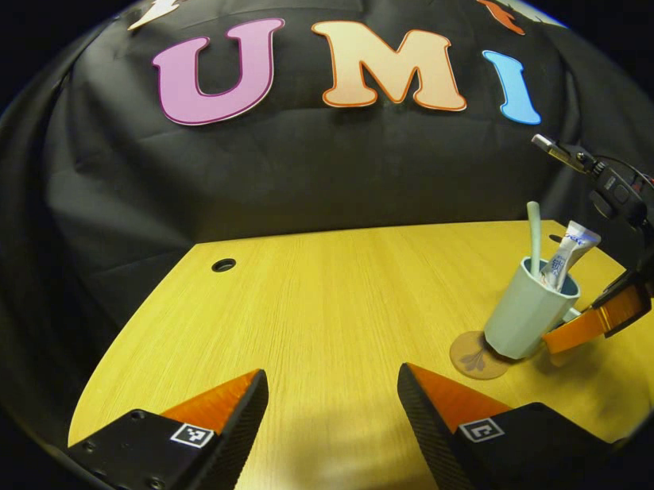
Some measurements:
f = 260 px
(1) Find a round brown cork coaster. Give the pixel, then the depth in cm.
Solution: (471, 357), 22.5 centimeters
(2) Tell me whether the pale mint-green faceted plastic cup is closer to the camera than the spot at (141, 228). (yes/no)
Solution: yes
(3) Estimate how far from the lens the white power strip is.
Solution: I can't answer that: there isn't a white power strip in the photo.
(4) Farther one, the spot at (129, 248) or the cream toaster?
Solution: I don't see any cream toaster in this image.
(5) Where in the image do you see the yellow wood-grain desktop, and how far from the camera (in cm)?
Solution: (331, 306), 33.7 centimeters
